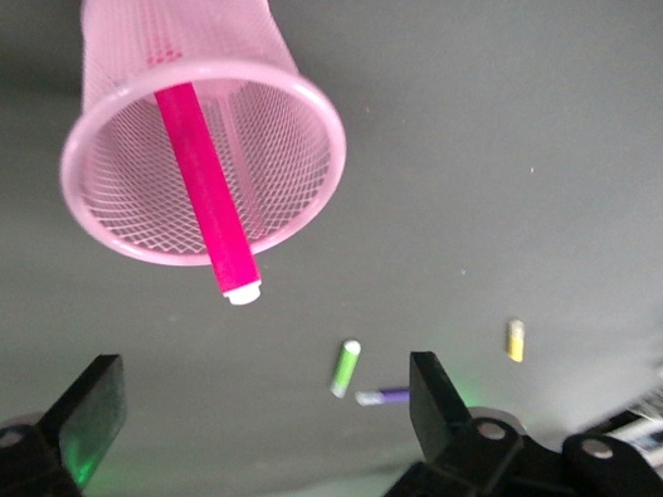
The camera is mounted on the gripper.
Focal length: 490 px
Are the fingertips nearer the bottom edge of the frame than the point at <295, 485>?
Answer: No
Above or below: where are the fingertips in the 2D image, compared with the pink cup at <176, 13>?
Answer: Below
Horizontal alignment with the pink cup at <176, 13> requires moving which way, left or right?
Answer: Left
